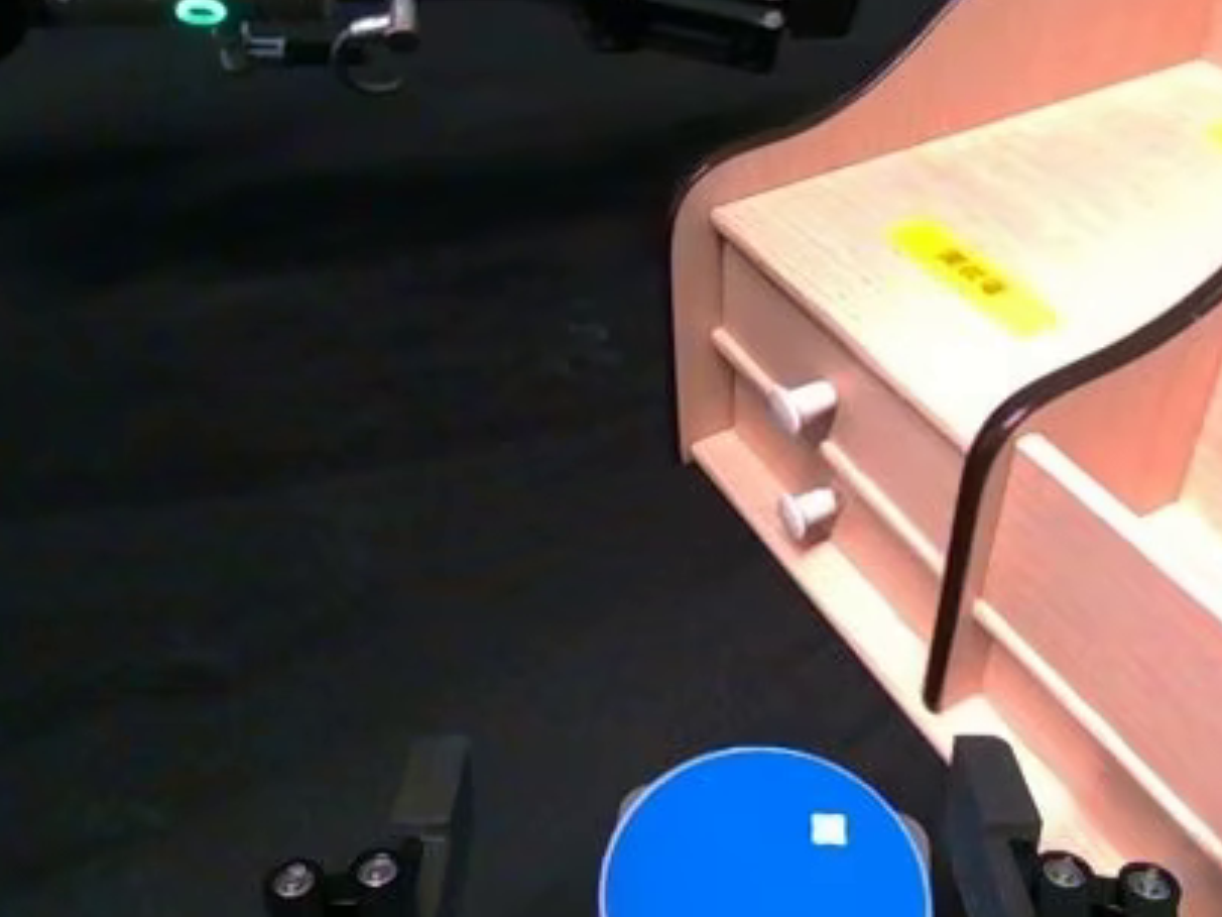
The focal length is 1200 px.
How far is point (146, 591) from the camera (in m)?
0.320
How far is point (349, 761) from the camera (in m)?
0.279
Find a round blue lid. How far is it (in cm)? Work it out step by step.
Position in the image: (766, 888)
Edges: (603, 875), (926, 892)
Apparent span = √((926 - 603)² + (892 - 875)²) = 323 px
Real span ≈ 5.2 cm
Depth = focal length × real span / apparent span = 1200 × 5.2 / 323 = 19.3 cm
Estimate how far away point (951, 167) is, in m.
0.312
